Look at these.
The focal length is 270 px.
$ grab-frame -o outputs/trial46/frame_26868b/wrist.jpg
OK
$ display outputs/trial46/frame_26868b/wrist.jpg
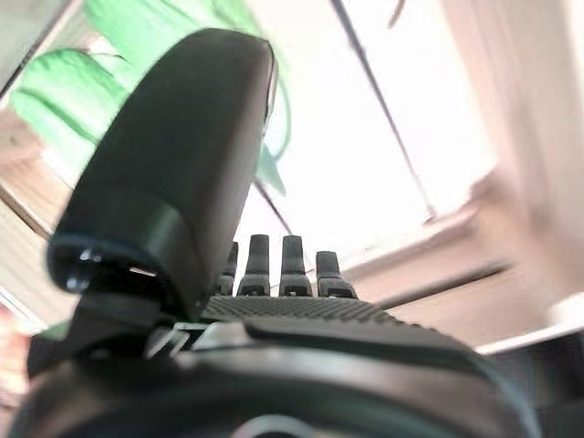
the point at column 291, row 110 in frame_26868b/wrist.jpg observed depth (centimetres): 21.8
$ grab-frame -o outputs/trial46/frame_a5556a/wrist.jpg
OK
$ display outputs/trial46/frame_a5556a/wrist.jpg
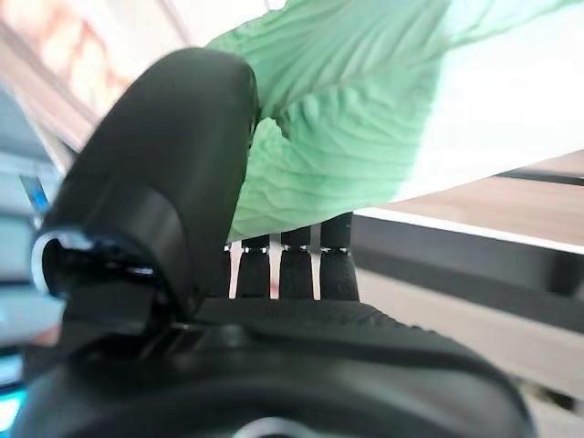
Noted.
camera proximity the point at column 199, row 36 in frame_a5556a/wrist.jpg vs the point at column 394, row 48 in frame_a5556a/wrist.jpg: point at column 394, row 48 in frame_a5556a/wrist.jpg
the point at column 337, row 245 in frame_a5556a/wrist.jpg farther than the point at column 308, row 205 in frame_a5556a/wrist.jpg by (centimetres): 2.0
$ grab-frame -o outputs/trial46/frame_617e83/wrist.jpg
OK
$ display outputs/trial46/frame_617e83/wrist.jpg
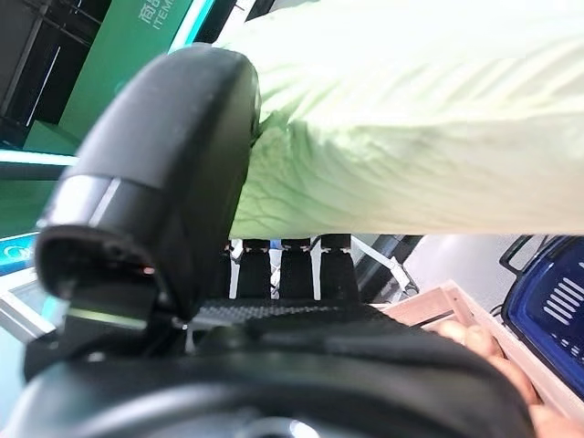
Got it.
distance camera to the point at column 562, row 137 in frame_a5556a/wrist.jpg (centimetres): 8.2
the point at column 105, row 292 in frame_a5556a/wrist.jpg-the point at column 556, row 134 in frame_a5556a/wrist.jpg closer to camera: point at column 105, row 292 in frame_a5556a/wrist.jpg
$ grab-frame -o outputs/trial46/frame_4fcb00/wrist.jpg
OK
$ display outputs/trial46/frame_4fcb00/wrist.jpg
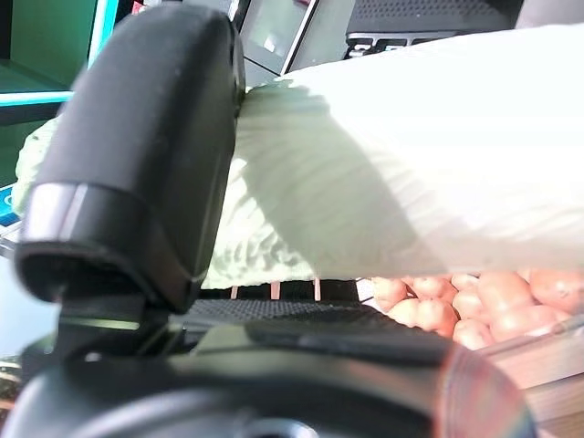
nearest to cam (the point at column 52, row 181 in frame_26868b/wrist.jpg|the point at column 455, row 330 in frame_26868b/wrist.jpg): point at column 455, row 330 in frame_26868b/wrist.jpg
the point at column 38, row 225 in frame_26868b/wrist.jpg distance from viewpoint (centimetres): 26.9
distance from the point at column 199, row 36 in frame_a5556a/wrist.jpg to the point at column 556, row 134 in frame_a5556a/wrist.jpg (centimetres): 31.4
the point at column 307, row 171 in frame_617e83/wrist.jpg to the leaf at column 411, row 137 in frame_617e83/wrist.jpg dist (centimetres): 3.3
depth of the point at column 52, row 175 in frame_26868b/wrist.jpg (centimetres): 29.0
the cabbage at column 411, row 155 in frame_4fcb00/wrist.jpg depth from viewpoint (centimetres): 8.3
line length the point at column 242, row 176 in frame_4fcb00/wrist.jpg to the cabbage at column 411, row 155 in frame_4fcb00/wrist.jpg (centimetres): 5.3
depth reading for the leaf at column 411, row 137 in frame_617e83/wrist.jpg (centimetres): 8.6
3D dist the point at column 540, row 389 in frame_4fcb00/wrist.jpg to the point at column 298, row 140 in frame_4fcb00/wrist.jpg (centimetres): 38.2
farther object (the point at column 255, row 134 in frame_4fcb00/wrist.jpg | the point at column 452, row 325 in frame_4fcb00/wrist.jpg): point at column 452, row 325 in frame_4fcb00/wrist.jpg
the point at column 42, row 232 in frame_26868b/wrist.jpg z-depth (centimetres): 27.0
